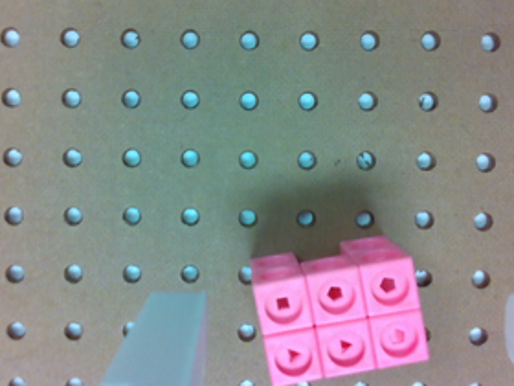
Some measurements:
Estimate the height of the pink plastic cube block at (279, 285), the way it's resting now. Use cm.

I'd say 4.1 cm.

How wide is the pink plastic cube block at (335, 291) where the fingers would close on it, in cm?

I'd say 1.9 cm.

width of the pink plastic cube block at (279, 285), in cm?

About 1.8 cm across.

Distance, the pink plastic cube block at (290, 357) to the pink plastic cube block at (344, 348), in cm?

Around 2.0 cm, point to point.

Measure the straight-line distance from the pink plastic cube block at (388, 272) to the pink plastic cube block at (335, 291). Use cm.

It's about 2.0 cm.

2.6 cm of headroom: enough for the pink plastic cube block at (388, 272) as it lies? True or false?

false

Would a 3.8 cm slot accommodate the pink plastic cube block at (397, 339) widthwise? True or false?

true

